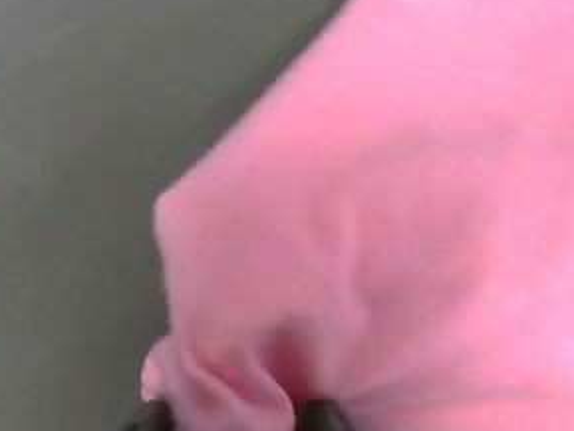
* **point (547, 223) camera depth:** 15.3 cm
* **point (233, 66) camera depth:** 16.2 cm
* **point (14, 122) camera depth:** 15.5 cm
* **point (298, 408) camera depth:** 13.9 cm
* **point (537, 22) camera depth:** 16.2 cm
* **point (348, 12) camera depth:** 16.4 cm
